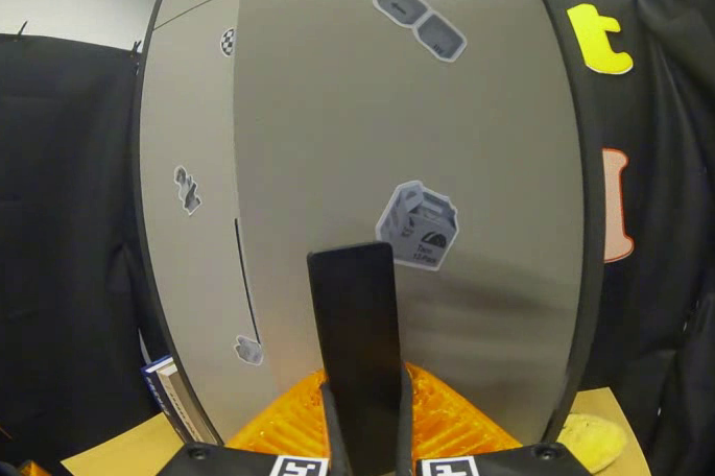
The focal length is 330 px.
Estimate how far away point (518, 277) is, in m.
0.15
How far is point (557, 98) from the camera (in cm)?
13.3
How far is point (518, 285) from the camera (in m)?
0.15
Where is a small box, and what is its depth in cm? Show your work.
Pixel: (416, 223)
Edges: (384, 211), (452, 244)
Apparent size = sqrt((452 - 384)^2 + (244 - 211)^2) = 76 px
True size: about 3.6 cm
Depth = focal length * true size / apparent size = 330 * 3.6 / 76 = 15.6 cm
